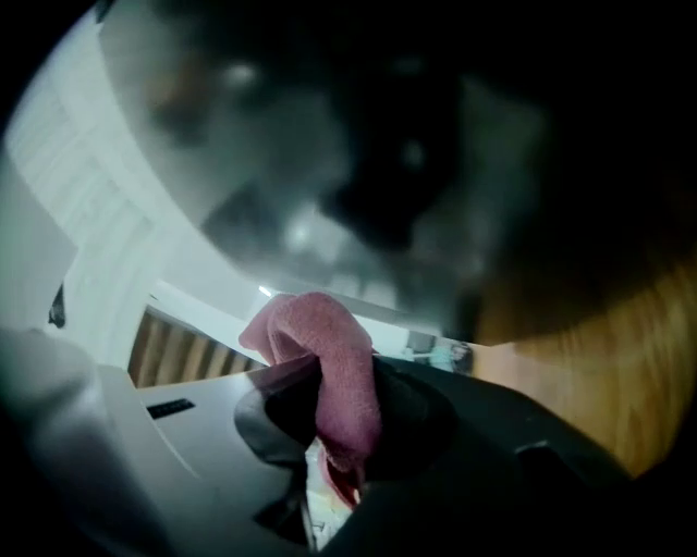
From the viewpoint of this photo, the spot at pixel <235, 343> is 82.9 cm away.
